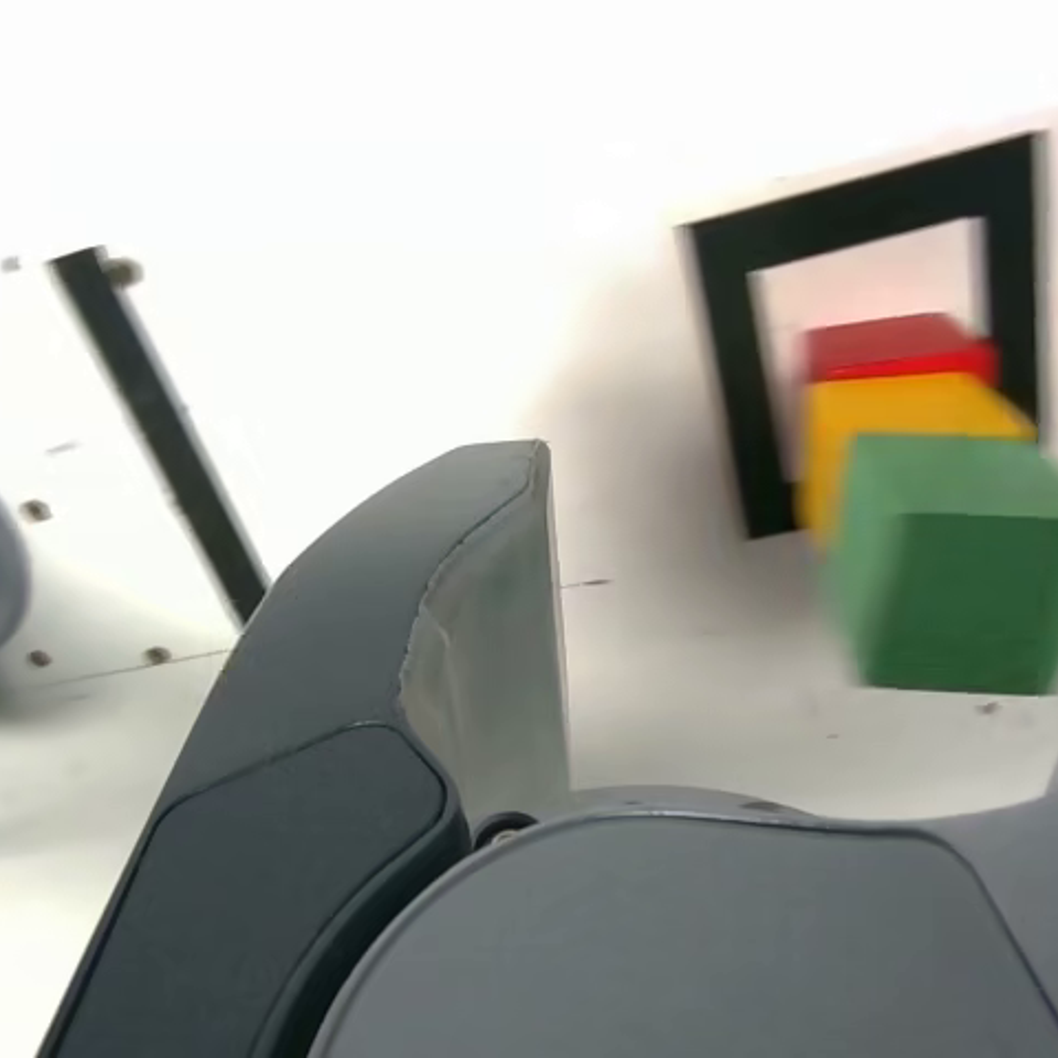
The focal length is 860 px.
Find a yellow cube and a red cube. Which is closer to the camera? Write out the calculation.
Yellow cube: pixel (893, 419), depth ≈ 19.9 cm
Red cube: pixel (900, 344), depth ≈ 23.1 cm
Compare the depths: 19.9 < 23.1
Answer: yellow cube
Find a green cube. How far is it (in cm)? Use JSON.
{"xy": [959, 560], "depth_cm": 16.1}
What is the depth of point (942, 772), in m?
0.335
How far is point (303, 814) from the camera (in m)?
0.068
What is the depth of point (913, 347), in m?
0.228
